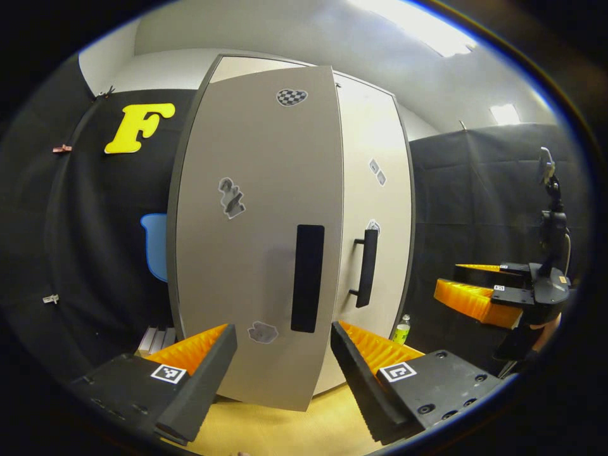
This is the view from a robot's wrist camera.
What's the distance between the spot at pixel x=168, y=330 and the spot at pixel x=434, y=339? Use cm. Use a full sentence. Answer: The estimated distance from the spot at pixel x=434, y=339 to the spot at pixel x=168, y=330 is 138.9 cm.
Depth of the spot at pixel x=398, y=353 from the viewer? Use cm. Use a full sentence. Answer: The z-distance from the camera to the spot at pixel x=398, y=353 is 8.6 cm.
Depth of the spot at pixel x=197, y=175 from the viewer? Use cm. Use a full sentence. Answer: The z-distance from the camera to the spot at pixel x=197, y=175 is 30.5 cm.
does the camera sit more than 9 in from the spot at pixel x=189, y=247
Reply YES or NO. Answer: YES
